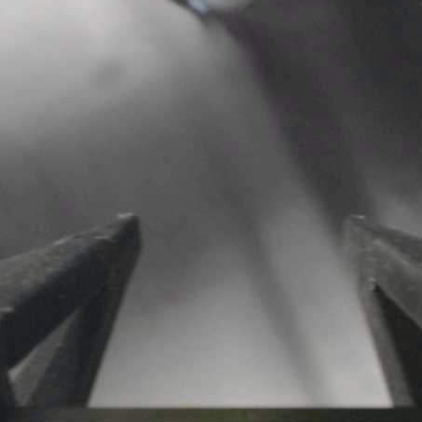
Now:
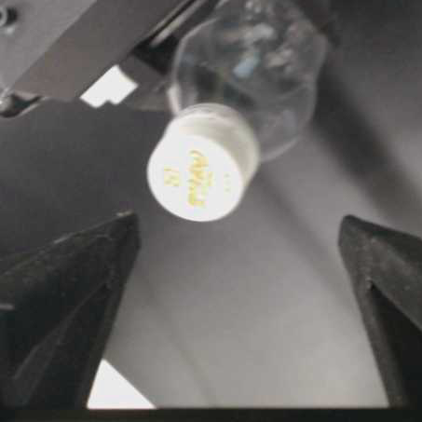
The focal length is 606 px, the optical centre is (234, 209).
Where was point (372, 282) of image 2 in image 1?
on the gripper
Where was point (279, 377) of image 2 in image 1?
[162, 348]
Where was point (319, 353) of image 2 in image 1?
[211, 322]
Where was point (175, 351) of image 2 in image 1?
hidden
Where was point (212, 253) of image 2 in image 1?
[131, 177]
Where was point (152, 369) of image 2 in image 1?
hidden
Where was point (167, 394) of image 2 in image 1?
hidden
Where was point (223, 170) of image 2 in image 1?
out of view
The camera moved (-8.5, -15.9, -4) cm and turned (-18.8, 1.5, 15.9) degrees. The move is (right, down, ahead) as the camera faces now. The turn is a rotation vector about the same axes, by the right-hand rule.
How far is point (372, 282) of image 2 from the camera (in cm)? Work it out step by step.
Match in image 1: it moves with the camera, so can't triangulate
Estimated depth ≈ 13.2 cm
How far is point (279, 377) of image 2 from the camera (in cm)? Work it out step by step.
Match in image 1: (162, 348)
Lens distortion: small
Without the rotation = (162, 348) rotated by (18.8, -1.5, -15.9) degrees = (161, 165)
Shift in y = 165 − 377 = -212 px
Pixels from centre = 165 − 209 = -44 px
Depth = (focal length × move down − pixels from centre × move ahead) ÷ shift = (606 × (-15.9) − (-44) × (-4)) ÷ (-212) = (-9635.4 − 176) ÷ (-212) = -9811.4 ÷ (-212) = 46.3 cm
